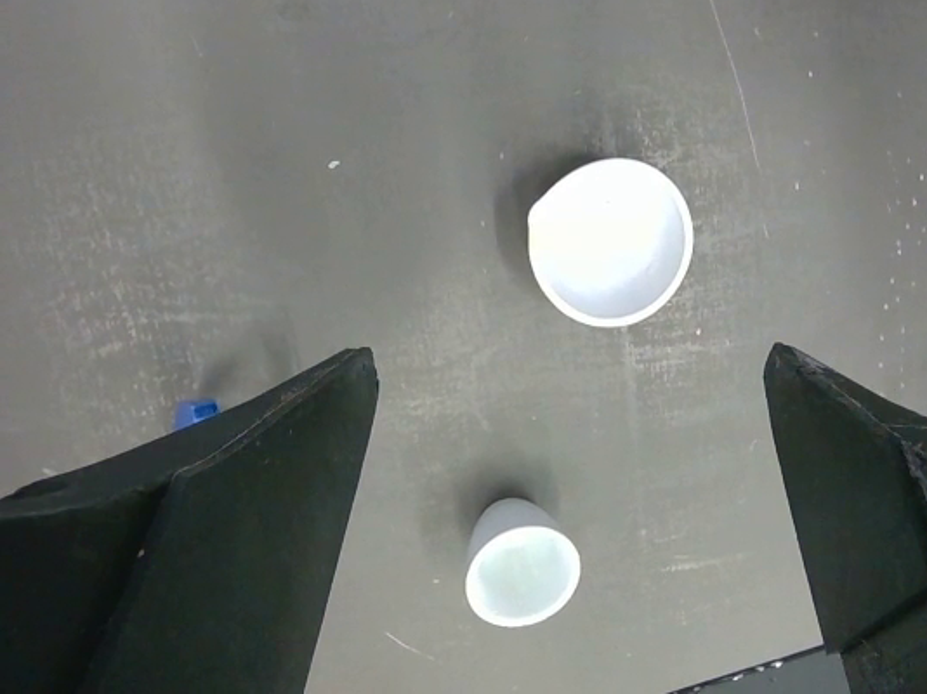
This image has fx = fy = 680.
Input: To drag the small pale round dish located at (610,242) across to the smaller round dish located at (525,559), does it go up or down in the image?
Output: Down
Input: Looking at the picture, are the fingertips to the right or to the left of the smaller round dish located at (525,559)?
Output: Right
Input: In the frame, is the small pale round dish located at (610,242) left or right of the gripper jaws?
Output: Right
